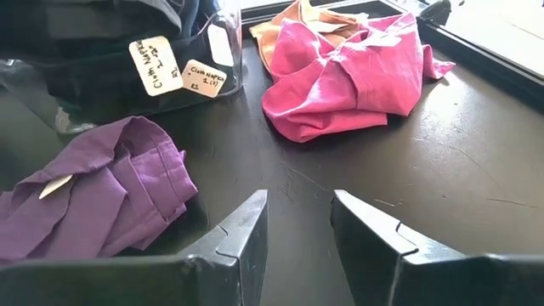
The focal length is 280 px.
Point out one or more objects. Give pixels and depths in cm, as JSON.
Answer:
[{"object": "magenta towel", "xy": [340, 71], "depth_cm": 27.8}, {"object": "purple towel", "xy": [94, 195], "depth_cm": 20.2}]

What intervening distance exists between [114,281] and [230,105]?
0.312m

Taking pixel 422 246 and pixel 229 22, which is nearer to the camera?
pixel 422 246

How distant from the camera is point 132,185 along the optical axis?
0.213 meters

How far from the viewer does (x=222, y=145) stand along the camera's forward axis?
0.288 metres

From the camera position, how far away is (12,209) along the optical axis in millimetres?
206

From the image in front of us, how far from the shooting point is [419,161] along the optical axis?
265 millimetres

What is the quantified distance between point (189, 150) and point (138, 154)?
0.053 meters

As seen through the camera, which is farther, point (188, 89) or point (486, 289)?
point (188, 89)

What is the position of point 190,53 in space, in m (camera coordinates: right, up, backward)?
(-0.091, 0.106, -0.290)

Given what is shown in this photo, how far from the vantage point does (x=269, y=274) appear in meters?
0.198

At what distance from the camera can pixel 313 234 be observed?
21.8cm

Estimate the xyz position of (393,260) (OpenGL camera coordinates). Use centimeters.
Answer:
(2.6, -2.4, -6.0)

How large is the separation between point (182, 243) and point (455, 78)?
382 mm

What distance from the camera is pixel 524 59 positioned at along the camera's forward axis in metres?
0.376

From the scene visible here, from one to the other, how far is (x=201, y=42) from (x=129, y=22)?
6.8 cm

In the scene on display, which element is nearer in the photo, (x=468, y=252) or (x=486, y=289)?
(x=486, y=289)

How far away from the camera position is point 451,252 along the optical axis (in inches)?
2.35
